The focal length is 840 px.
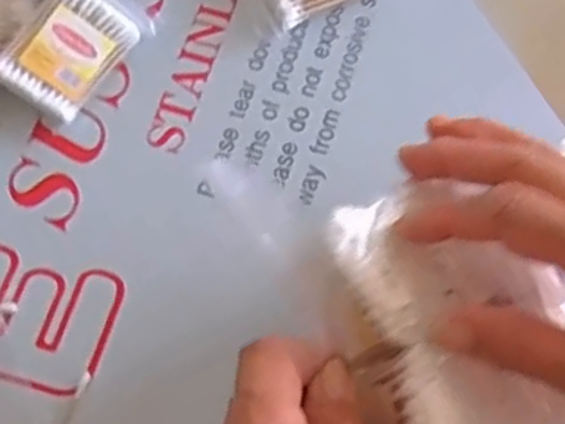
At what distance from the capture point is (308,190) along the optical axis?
491mm

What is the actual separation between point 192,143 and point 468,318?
10.41 inches

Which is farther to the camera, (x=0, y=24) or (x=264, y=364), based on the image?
(x=0, y=24)

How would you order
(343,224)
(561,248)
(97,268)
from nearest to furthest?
(561,248) < (343,224) < (97,268)

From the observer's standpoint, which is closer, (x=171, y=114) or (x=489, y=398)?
(x=489, y=398)

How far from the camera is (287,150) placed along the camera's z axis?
0.50 m

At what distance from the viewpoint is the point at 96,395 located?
466 mm

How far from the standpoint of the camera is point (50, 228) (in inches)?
19.60

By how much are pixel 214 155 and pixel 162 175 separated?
0.03m

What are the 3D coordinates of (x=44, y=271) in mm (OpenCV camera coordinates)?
(-134, 33, 491)

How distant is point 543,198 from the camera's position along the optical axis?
27.5cm

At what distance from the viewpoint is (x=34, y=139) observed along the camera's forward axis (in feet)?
1.69

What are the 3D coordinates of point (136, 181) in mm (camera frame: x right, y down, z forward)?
(-86, -18, 505)

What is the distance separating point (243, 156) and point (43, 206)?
11.9 centimetres

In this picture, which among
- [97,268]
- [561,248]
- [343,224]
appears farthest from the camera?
[97,268]

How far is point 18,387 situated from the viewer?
467 millimetres

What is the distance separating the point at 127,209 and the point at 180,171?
38 millimetres

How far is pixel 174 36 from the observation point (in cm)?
53.1

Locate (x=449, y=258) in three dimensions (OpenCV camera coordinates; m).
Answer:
(0.064, 0.018, 0.322)

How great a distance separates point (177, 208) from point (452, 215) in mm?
242

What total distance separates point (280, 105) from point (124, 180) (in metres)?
0.10

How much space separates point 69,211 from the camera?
502mm
